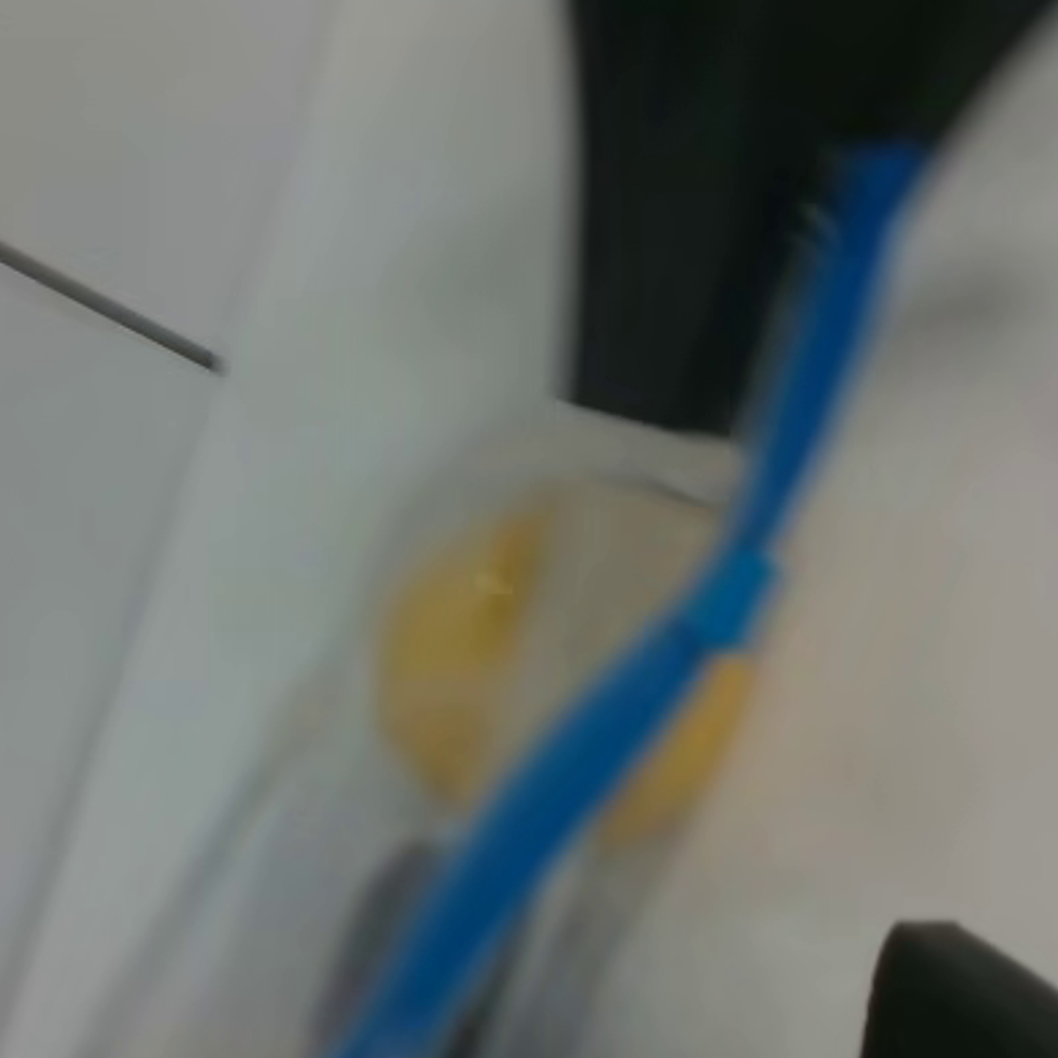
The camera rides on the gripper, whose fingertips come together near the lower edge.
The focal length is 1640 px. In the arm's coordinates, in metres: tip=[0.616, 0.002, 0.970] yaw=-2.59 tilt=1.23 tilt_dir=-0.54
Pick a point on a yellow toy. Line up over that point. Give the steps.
Yellow toy: at (459, 638)
Going straight down, the gripper lands: right of the picture
Gap right in the picture: about -0.184 m
Gap up in the picture: about 0.213 m
Picture right, in the arm's axes = (cos(yaw), sin(yaw)) = (cos(-2.59), sin(-2.59)) = (-0.852, -0.524)
Picture up, in the arm's axes = (-sin(yaw), cos(yaw)) = (0.524, -0.852)
Move = gap right * picture right + gap up * picture up = -0.184 * (-0.852, -0.524) + 0.213 * (0.524, -0.852) = (0.268, -0.085) m
Goal = tip + move = (0.616, 0.002) + (0.268, -0.085) = (0.884, -0.083) m
Distance to move = sqrt(0.268^2 + (-0.085)^2) = 0.281 m
Lined up before the move (within 0.02 m)? 0.281 >= 0.02, so no
